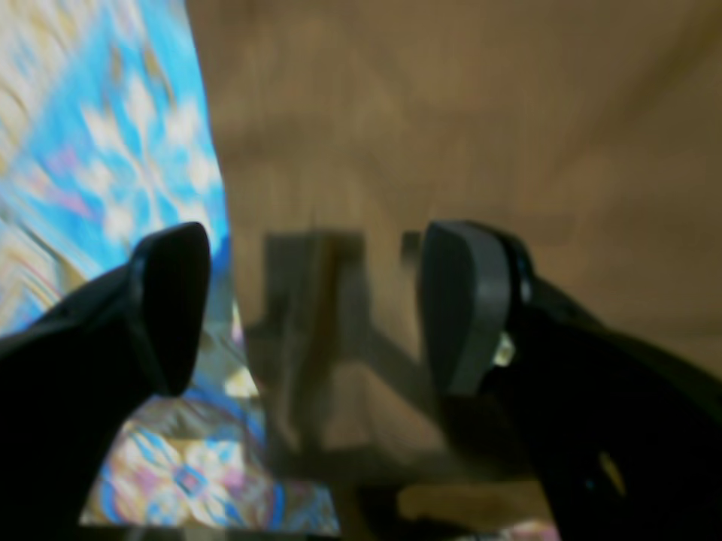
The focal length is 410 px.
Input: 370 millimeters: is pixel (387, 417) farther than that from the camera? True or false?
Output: false
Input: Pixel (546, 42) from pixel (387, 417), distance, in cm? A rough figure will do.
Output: around 15 centimeters
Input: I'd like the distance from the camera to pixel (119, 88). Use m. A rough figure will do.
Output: around 0.15 meters
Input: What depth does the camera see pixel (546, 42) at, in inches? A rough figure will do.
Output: around 5 inches
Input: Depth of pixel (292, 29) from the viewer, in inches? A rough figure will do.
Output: around 6 inches
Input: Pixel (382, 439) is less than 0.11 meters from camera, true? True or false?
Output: false
